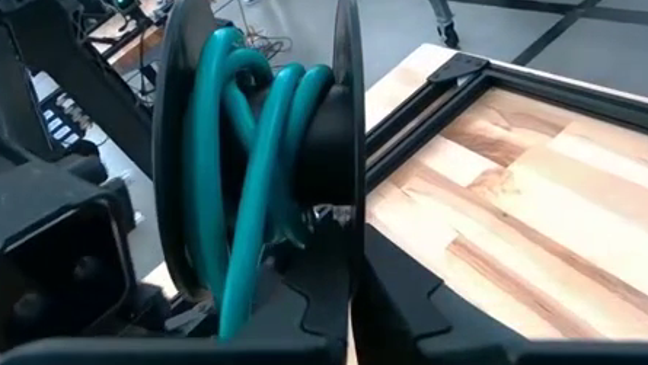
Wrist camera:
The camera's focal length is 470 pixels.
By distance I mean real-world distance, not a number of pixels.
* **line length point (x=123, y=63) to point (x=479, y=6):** 169.0 cm.
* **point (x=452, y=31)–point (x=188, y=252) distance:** 226.2 cm.
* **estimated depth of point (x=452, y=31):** 215.7 cm.
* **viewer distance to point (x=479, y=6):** 230.8 cm.
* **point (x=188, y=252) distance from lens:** 10.1 cm.
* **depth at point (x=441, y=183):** 54.3 cm.
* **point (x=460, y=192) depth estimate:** 52.1 cm.
